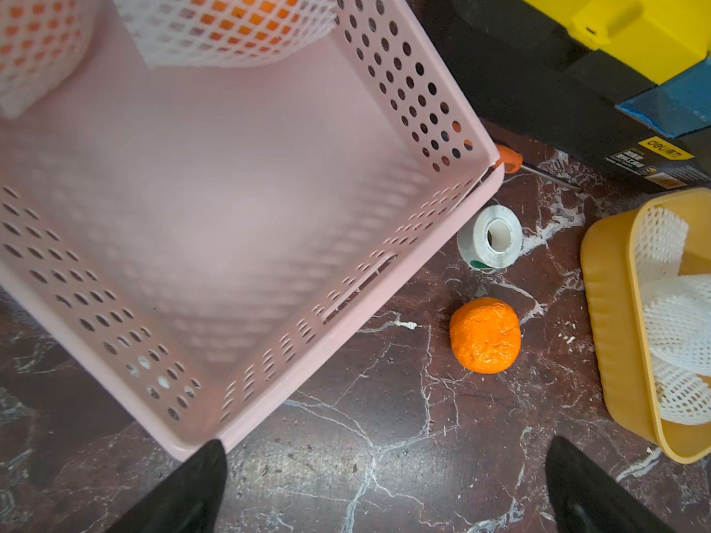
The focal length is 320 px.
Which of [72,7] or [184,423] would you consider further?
[72,7]

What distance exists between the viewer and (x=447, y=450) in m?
0.292

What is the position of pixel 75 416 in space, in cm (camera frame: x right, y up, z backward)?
(-18.1, -9.2, -22.9)

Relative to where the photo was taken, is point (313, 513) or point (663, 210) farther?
point (663, 210)

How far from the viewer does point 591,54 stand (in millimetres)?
187

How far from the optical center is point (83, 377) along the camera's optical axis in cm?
23.1

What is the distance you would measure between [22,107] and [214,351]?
0.175 m

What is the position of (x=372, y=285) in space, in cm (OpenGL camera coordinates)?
(1.1, -1.1, -20.0)

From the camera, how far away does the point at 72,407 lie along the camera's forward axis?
0.751ft

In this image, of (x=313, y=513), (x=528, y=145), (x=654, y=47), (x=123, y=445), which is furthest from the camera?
(x=528, y=145)

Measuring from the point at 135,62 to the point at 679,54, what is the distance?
0.347 metres

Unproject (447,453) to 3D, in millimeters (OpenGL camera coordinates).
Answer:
(87, -163, -293)

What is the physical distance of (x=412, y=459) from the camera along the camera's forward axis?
0.284 metres

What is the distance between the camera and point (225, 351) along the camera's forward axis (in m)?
0.248

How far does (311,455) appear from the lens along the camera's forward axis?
263 millimetres

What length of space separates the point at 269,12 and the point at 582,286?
1.223 feet

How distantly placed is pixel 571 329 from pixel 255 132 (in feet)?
1.176

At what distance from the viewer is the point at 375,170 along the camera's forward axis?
28.0cm

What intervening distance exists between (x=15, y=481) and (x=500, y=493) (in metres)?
0.372

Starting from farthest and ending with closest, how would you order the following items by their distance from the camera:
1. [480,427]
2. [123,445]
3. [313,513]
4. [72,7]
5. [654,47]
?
[480,427] > [313,513] > [123,445] > [72,7] > [654,47]

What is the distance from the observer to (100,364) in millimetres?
161

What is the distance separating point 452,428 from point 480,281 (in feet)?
0.437
